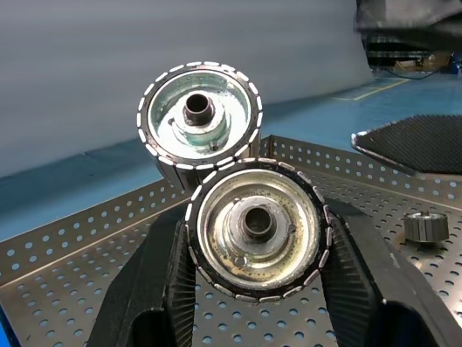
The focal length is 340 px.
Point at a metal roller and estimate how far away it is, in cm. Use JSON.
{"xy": [199, 117], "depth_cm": 9.1}
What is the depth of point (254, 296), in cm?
7.9
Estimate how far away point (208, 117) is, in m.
0.092
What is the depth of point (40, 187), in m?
0.476
